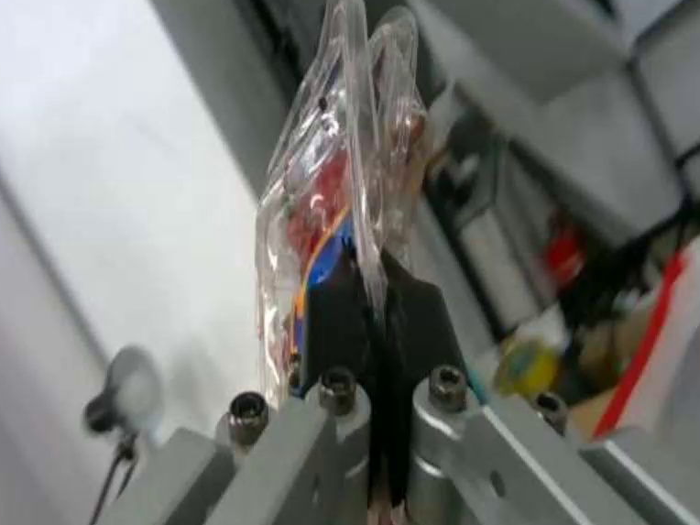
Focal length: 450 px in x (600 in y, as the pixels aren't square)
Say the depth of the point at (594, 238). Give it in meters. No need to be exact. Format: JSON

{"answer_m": 2.84}

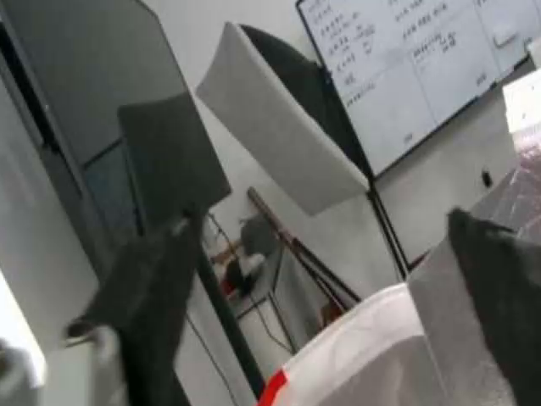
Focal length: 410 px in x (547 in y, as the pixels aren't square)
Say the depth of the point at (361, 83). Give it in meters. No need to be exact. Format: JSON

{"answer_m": 2.85}

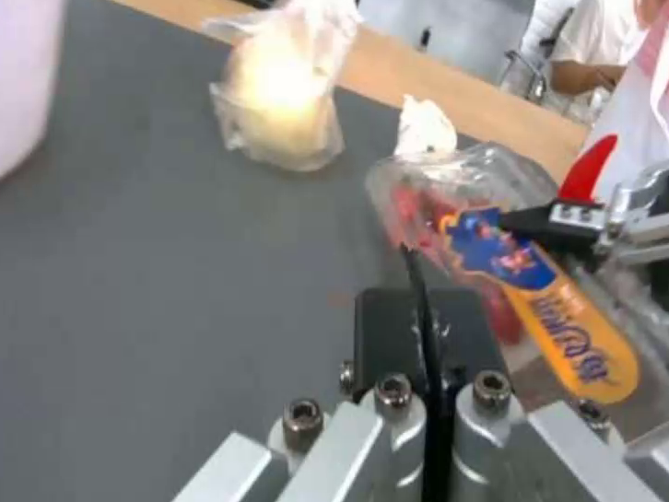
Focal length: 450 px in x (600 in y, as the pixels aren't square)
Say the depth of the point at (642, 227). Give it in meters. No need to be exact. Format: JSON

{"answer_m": 0.19}

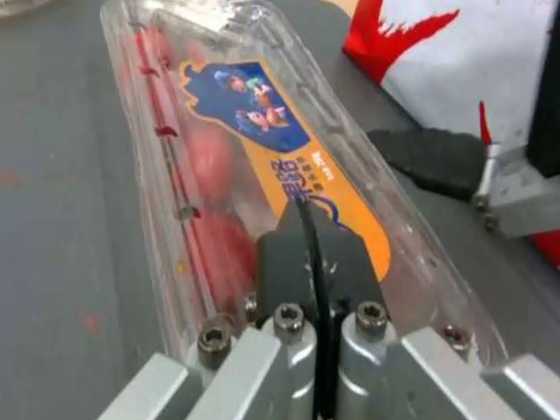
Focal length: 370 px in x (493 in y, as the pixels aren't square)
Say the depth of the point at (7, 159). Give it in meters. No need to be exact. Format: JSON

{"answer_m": 0.15}

